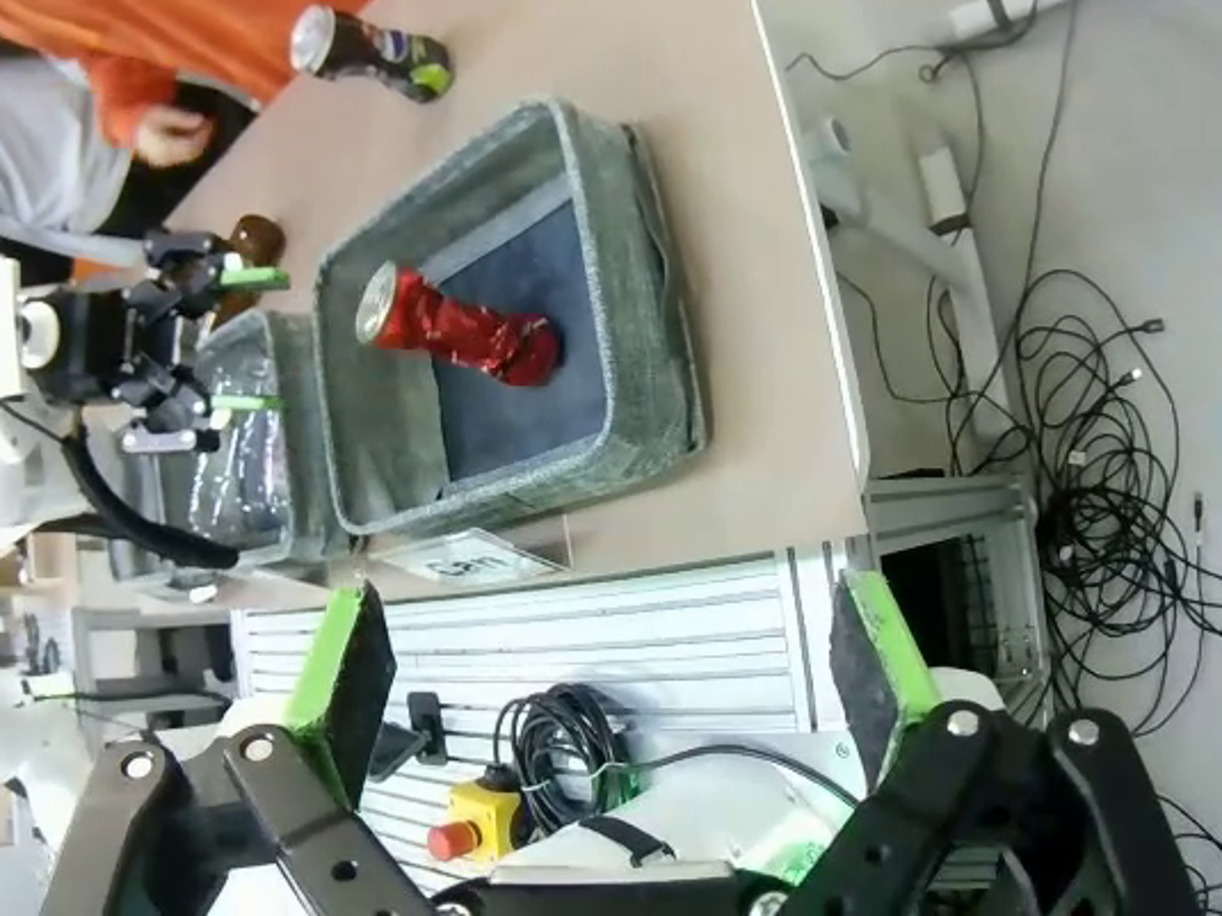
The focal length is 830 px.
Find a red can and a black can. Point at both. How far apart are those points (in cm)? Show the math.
Red can: pixel (455, 325), depth: about 50.7 cm
Black can: pixel (371, 51), depth: about 61.2 cm
Gap across the image: about 24.9 cm
Depth gap = 61.2 - 50.7 = 10.5 cm
Straight-line distance = sqrt(gap across the image^2 + depth gap^2) = sqrt(24.9^2 + 10.5^2) = 27.0 cm
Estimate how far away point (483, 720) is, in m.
0.81
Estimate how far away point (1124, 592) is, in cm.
107.8
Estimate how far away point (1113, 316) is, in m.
1.13
